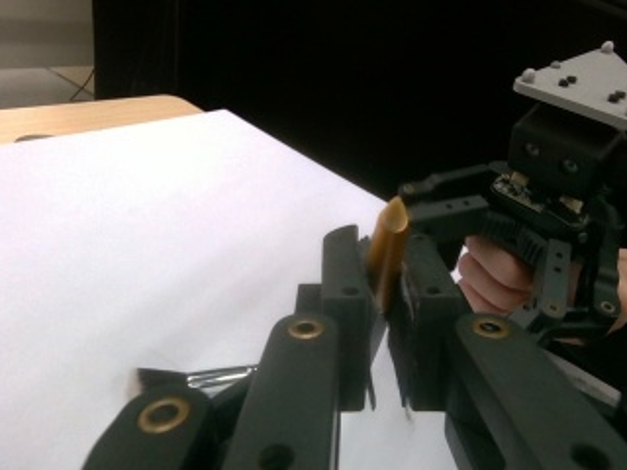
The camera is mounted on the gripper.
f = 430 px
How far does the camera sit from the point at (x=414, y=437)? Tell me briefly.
About 27.8 cm from the camera.

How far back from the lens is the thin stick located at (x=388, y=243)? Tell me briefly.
8.5 cm from the camera.

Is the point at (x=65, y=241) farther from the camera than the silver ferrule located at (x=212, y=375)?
yep

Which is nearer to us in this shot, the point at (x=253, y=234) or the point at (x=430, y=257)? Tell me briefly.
It looks like the point at (x=430, y=257) is nearer.

